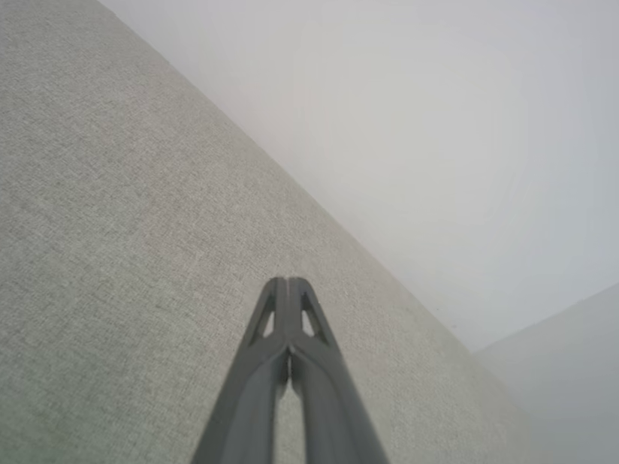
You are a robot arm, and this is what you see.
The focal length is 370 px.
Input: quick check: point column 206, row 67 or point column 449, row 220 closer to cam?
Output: Point column 206, row 67
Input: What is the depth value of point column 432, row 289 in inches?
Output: 30.4 in
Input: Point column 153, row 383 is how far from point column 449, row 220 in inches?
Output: 24.3 in
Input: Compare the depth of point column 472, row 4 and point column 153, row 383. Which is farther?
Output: Point column 472, row 4
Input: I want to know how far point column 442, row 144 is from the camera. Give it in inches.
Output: 24.0 in
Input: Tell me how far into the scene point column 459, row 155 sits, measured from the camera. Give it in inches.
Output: 24.2 in
